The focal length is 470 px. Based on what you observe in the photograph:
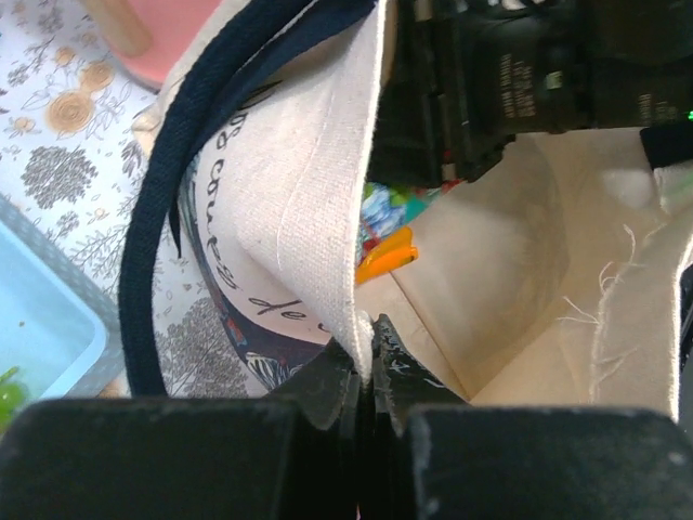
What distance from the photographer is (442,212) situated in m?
0.36

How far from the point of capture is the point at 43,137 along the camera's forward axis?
1.377 ft

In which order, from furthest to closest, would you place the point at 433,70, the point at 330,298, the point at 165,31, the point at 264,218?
the point at 165,31 → the point at 433,70 → the point at 264,218 → the point at 330,298

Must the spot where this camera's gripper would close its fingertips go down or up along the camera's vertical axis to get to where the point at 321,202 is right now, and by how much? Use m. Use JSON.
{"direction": "up", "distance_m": 0.034}

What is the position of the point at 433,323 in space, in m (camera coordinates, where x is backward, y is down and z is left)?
(-0.358, 0.049, -0.068)

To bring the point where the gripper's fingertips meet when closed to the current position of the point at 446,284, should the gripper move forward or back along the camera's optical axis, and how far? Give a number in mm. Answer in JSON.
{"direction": "forward", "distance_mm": 211}

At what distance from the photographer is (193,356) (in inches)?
14.59

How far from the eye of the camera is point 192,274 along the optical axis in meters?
0.39

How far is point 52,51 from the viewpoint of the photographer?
439mm

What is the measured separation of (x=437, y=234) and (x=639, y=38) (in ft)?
0.71

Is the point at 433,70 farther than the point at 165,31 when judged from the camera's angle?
No

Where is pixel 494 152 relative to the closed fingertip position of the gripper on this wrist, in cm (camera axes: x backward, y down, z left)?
(-8.8, -7.6, -7.0)

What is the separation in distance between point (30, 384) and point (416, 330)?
300 mm

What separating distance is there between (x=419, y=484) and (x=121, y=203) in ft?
1.39

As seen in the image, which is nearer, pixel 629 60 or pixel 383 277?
pixel 629 60

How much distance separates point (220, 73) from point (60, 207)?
1.090ft

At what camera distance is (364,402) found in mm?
89

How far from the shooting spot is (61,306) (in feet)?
1.26

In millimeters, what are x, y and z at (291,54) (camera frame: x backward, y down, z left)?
(-137, -60, 16)

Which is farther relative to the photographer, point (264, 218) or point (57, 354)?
point (57, 354)

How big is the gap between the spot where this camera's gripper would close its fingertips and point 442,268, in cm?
22.2

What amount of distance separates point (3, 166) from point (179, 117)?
366 millimetres

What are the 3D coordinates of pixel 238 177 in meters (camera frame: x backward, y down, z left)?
(-0.138, -0.024, 0.031)

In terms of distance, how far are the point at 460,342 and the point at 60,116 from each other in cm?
39.6

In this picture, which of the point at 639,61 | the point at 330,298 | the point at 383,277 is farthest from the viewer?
the point at 383,277

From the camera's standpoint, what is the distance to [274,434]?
3.3 centimetres

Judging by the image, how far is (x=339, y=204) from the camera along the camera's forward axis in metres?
0.10
